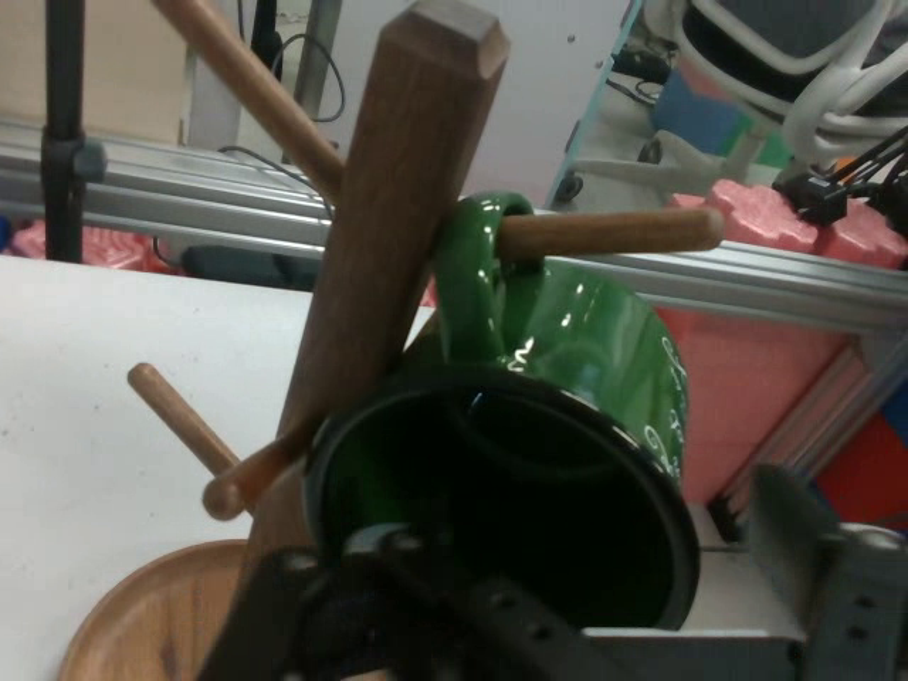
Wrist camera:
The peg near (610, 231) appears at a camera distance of 18.5 cm.
